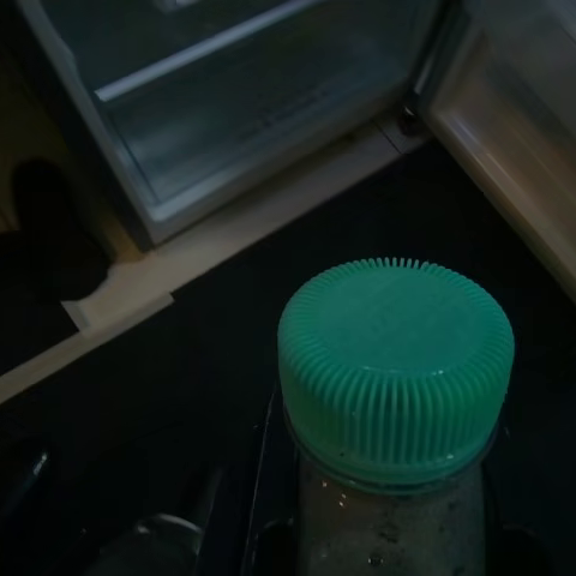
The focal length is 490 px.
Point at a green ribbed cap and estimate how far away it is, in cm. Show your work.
Position in the image: (397, 347)
Opposite edges: (280, 373), (509, 373)
Span in pixels = 509 − 280 = 229 px
Physical span ≈ 3.1 cm
Depth = focal length × physical span ÷ span in pixels = 490 × 3.1 ÷ 229 = 6.6 cm
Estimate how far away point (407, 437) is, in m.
0.06
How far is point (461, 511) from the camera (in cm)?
6.6
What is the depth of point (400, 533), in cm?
6.4
